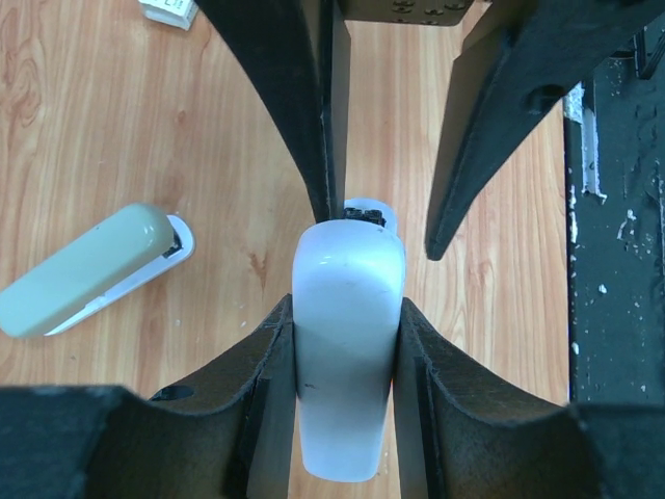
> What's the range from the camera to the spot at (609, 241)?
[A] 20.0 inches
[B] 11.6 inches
B
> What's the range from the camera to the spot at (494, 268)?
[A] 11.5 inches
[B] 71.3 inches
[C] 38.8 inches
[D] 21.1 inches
A
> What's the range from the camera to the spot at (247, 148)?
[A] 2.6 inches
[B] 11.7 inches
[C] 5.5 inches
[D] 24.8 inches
B
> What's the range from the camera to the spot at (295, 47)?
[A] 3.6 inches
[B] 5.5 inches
A
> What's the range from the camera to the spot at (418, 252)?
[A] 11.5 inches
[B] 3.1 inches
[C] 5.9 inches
A
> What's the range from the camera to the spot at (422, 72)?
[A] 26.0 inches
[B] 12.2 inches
B
